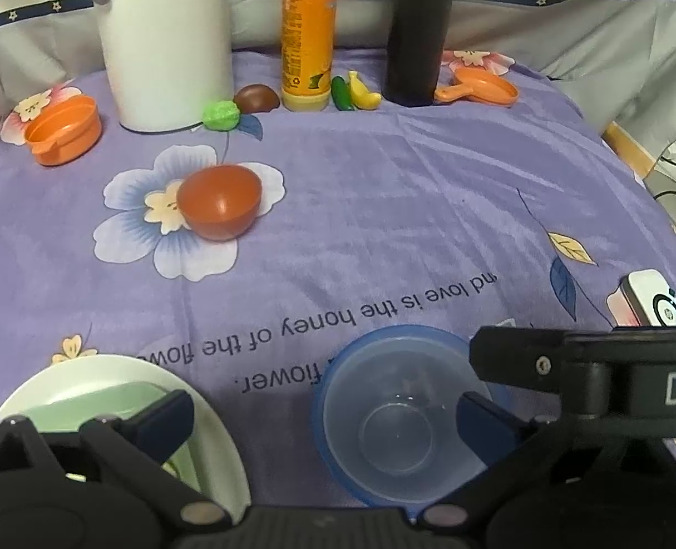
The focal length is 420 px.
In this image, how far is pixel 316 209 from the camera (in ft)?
1.11

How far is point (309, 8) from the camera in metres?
0.33

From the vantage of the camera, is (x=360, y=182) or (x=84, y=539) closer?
(x=84, y=539)

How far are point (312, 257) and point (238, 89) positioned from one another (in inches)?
10.89

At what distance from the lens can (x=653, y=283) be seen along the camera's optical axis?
29.7 cm

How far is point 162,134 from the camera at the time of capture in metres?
0.40

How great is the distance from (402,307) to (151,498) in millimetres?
237

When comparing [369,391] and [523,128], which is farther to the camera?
[523,128]

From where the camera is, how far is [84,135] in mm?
357

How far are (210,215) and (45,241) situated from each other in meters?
0.17

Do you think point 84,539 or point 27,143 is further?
point 27,143

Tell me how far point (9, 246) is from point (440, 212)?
0.39 m

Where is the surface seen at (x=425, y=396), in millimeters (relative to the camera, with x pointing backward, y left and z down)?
(-241, -54, 74)

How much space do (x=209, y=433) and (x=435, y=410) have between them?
134mm

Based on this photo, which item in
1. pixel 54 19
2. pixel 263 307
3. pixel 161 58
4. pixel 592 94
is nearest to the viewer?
pixel 263 307

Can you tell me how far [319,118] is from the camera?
1.375 feet

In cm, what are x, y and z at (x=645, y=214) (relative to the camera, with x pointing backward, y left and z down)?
(-38.3, -36.3, -7.4)

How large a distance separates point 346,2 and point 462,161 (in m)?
0.25

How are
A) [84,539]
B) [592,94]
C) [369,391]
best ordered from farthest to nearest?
[592,94], [369,391], [84,539]

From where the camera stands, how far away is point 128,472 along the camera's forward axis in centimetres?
6.7

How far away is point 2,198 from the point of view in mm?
319

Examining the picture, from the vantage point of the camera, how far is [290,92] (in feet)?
1.35

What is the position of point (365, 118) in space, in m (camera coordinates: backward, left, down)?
(-0.426, -0.030, -0.170)
